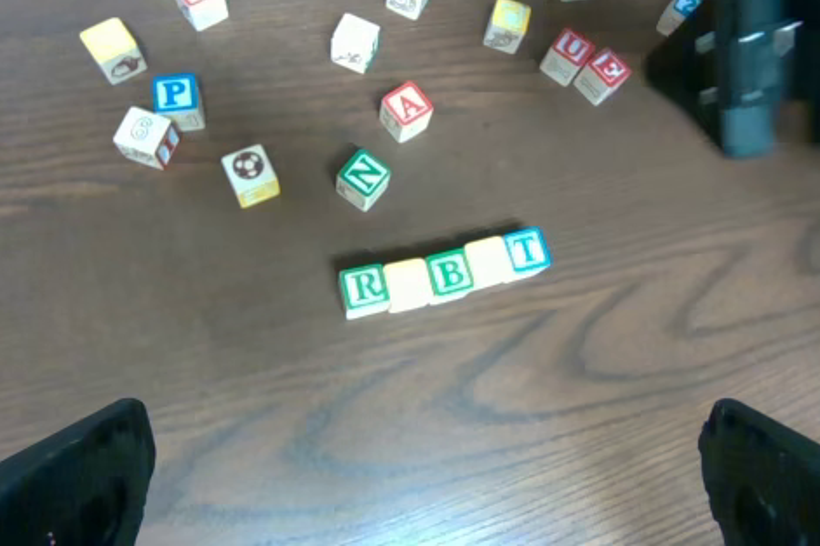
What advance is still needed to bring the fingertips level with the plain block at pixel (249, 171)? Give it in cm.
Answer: About 30.7 cm.
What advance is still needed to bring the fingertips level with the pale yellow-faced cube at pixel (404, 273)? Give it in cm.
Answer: About 27.2 cm.
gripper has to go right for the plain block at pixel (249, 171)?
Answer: No.
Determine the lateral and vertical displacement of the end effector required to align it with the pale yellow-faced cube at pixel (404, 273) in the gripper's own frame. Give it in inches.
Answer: Left by 0.5 in, then down by 5.0 in.
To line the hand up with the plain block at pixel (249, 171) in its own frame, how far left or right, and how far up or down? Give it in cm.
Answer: Left by 12.2 cm, then down by 6.4 cm.
